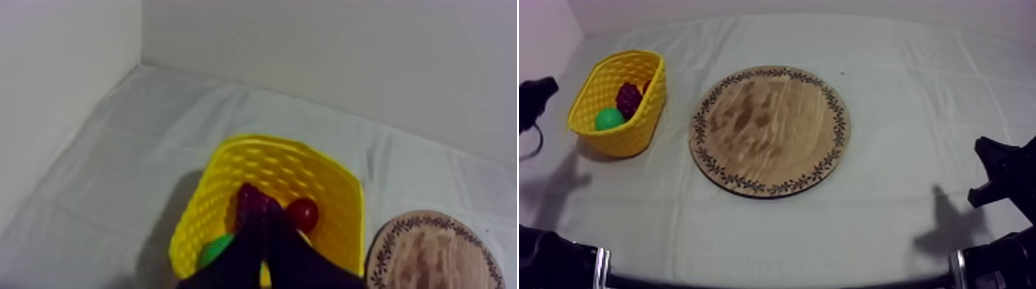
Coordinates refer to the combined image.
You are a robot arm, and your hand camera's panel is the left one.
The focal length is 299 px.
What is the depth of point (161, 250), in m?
0.36
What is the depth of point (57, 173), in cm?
40.7
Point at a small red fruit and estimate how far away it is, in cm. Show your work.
Pixel: (304, 213)
Endpoints: (297, 199), (313, 228)
Span in pixels = √((313 − 297)² + (228 − 199)²) = 33 px
True span ≈ 4.7 cm
Depth = focal length × true span ÷ span in pixels = 299 × 4.7 ÷ 33 = 42.6 cm
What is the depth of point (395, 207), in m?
0.47
